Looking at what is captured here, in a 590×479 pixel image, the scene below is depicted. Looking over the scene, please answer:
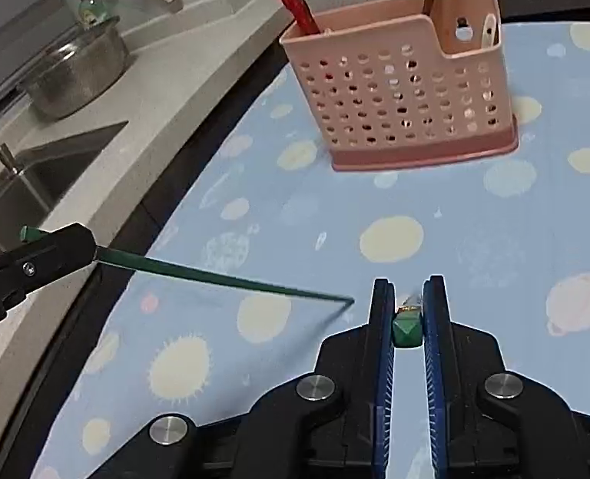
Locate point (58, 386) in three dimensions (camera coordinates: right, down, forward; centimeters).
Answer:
(-25.4, 15.7, 44.0)

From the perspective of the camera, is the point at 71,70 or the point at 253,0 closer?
the point at 71,70

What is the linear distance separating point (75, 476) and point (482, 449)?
39.2 cm

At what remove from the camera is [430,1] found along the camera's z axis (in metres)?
0.347

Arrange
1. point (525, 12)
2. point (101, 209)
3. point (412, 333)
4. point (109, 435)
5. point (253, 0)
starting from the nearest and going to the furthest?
point (412, 333) < point (109, 435) < point (101, 209) < point (525, 12) < point (253, 0)

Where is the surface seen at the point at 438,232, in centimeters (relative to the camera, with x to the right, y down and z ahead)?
(11.1, -0.4, 36.0)

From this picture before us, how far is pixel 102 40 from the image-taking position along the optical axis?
84.2 cm

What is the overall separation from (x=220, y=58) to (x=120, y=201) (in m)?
0.304

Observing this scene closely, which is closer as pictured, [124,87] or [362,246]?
[362,246]

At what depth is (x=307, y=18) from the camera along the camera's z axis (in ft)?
1.343

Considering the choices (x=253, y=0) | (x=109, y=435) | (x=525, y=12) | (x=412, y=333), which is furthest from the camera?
(x=253, y=0)

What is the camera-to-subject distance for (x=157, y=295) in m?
0.447

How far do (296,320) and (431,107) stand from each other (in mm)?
207

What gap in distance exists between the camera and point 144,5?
3.166 feet

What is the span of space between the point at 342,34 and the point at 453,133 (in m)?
0.132

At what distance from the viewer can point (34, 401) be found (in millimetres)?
415

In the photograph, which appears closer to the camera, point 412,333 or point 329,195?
point 412,333

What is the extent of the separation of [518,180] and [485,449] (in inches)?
13.49

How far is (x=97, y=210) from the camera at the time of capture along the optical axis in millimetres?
505

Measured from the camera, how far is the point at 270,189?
19.25 inches

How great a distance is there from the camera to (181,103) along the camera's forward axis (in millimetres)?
629

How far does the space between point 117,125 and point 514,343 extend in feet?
2.059

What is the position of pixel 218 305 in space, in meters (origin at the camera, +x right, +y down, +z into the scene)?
(-0.067, 0.057, 0.408)
